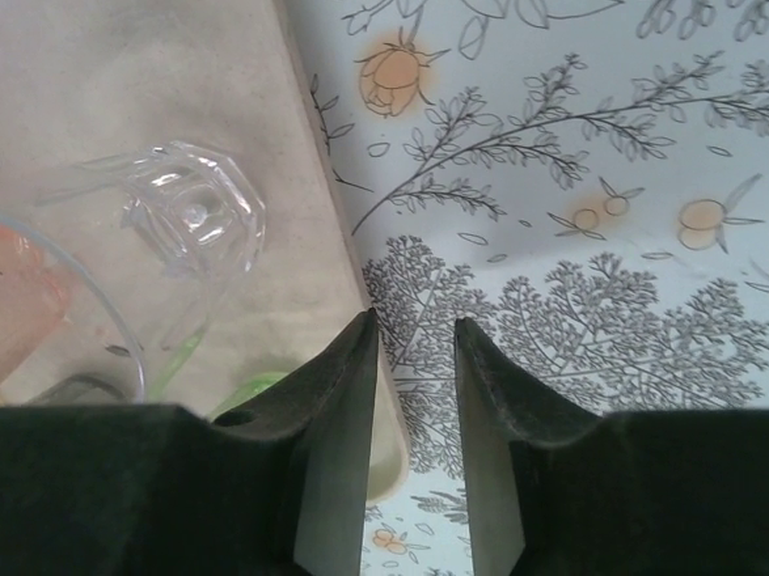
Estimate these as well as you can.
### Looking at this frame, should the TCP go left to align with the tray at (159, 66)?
Yes.

